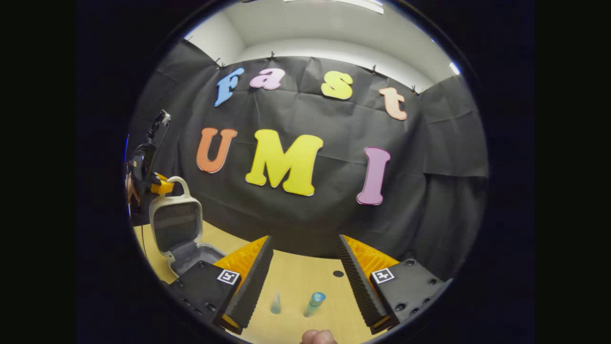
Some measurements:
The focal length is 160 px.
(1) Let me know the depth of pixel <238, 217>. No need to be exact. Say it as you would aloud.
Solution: seventy-two centimetres
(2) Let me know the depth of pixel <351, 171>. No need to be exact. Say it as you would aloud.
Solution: seventy centimetres
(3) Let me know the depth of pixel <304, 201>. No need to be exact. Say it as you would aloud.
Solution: seventy centimetres
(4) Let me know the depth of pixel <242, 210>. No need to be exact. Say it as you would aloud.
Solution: seventy-two centimetres
